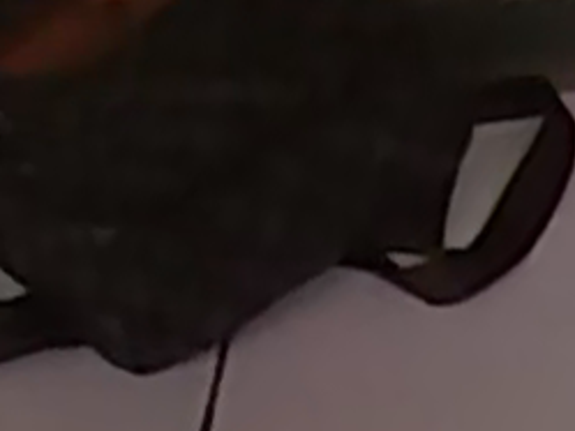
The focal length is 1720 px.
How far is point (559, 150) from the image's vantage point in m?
1.022

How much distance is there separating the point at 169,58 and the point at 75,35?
0.085 m

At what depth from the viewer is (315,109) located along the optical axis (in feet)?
2.844

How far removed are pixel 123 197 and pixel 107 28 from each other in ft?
0.384

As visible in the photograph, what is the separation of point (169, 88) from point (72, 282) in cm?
11.3

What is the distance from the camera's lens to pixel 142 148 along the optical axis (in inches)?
34.15

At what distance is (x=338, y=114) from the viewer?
0.881 metres

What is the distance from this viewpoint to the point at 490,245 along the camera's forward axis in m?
0.963

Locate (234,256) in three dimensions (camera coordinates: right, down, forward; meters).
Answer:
(-0.027, 0.021, 0.887)

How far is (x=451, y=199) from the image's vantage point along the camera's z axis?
102.9 cm

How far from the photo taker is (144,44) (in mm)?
908

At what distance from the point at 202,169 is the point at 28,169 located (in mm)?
94

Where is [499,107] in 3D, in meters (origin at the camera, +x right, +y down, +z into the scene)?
(0.125, -0.064, 1.026)

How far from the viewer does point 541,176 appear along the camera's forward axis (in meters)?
1.016

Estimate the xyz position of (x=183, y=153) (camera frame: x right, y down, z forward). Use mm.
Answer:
(-52, -31, 861)

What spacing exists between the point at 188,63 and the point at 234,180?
2.62 inches

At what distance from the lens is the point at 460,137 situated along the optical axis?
1.019 metres

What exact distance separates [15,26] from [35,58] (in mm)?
37
